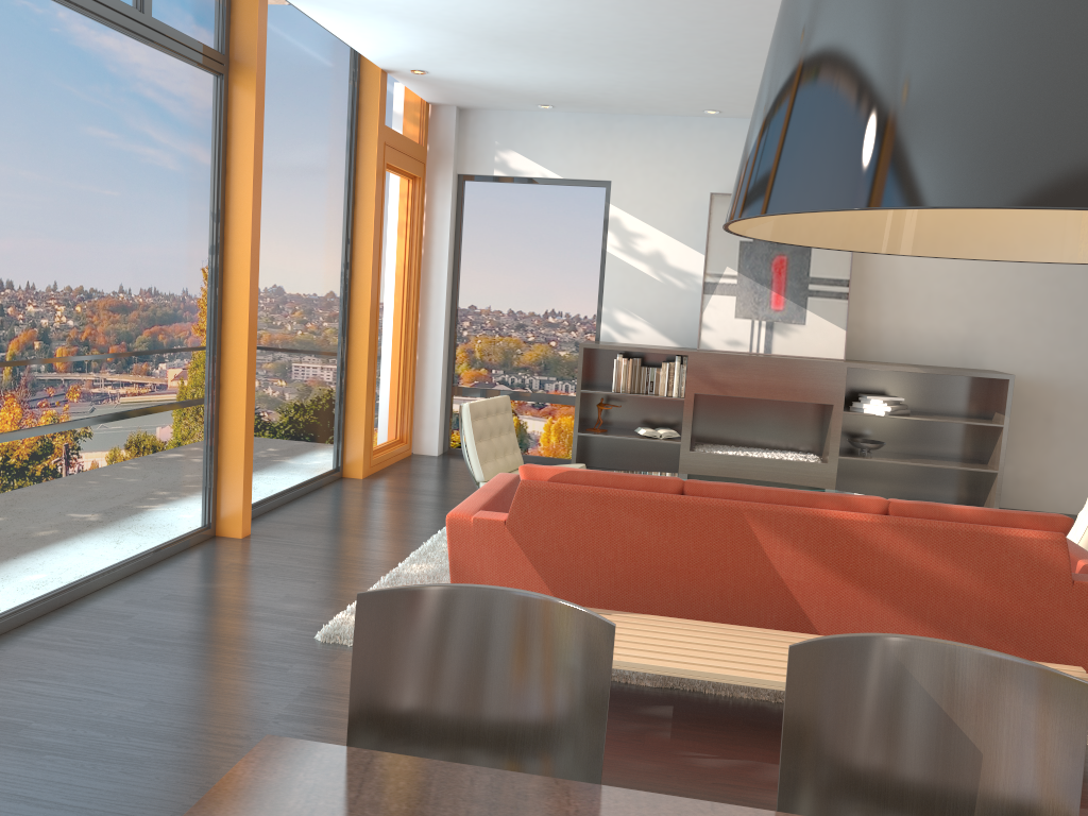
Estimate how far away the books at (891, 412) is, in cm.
763.7
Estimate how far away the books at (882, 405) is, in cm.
763.3
